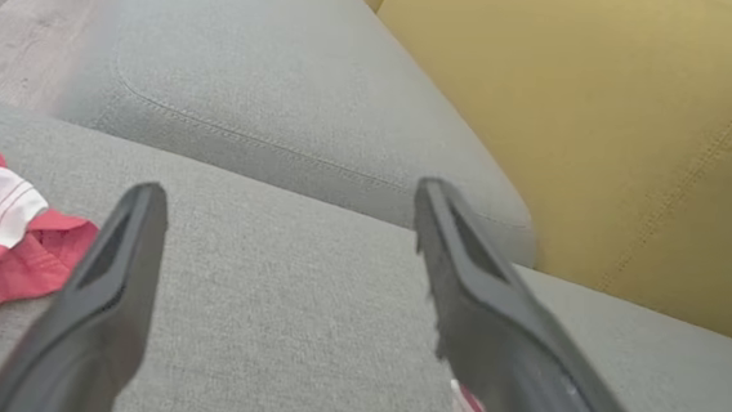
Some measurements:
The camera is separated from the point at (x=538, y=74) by 95 centimeters.
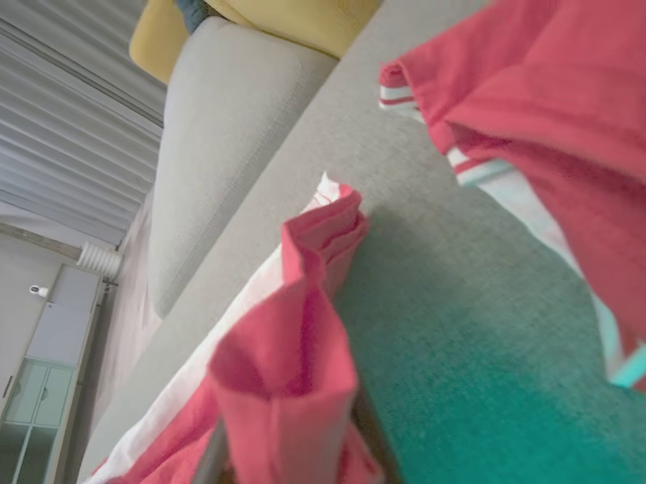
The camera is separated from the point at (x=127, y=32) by 285 centimeters.
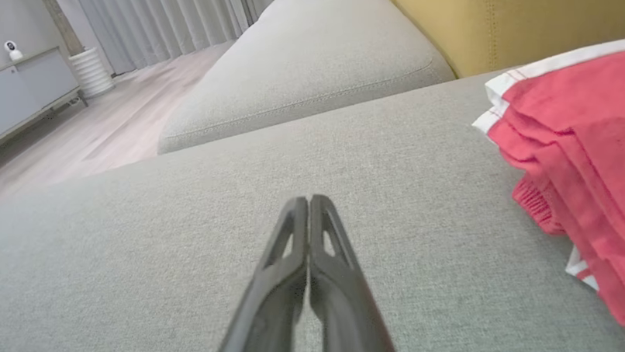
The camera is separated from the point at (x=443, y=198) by 25 centimeters.
